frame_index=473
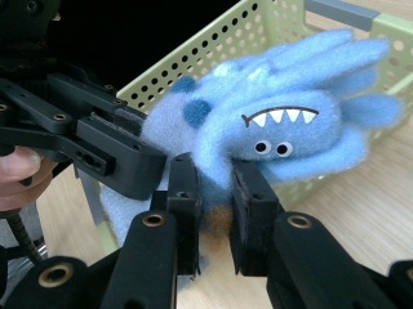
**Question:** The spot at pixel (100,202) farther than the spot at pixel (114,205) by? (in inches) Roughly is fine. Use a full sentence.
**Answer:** The distance from the camera to the spot at pixel (100,202) minus the distance to the spot at pixel (114,205) comes out to 5 in.

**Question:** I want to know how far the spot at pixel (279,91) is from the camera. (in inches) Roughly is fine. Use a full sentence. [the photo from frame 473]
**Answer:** Seen from the camera, the spot at pixel (279,91) lies at a depth of 4 in.

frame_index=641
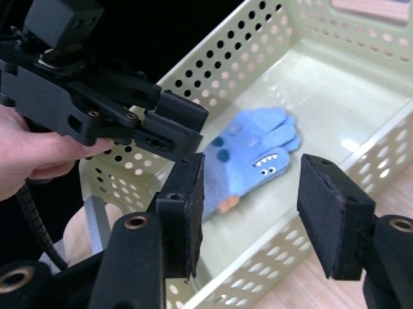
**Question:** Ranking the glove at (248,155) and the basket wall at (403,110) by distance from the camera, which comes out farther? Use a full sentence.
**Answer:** In this photo, of the glove at (248,155) and the basket wall at (403,110), the more distant one is the glove.

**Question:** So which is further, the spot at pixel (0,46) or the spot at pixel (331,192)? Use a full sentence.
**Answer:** Checking the spot at pixel (0,46) against the spot at pixel (331,192), the farther from the camera turns out to be the spot at pixel (0,46).

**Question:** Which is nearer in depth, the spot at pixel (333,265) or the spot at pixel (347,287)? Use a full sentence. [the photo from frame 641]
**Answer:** Weighing the spot at pixel (333,265) against the spot at pixel (347,287) for camera distance, the nearer is the spot at pixel (333,265).

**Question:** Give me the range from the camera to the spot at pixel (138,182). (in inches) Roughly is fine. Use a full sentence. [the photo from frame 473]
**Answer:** The camera's distance to the spot at pixel (138,182) comes out to 4 in.

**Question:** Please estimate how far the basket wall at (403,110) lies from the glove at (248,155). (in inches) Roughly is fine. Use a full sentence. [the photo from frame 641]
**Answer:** A string stretched from the basket wall at (403,110) to the glove at (248,155) would measure 5 in.

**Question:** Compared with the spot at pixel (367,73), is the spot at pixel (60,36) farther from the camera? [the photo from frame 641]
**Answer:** No.

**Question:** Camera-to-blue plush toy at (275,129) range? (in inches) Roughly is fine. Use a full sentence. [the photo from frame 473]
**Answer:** The image puts the blue plush toy at (275,129) at a depth of 3 in.

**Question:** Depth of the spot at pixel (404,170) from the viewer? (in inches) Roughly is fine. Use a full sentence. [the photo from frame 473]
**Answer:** The camera's distance to the spot at pixel (404,170) comes out to 10 in.

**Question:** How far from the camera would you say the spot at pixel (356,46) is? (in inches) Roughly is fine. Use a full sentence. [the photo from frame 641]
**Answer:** Along the camera's viewing axis, the spot at pixel (356,46) is 10 in out.

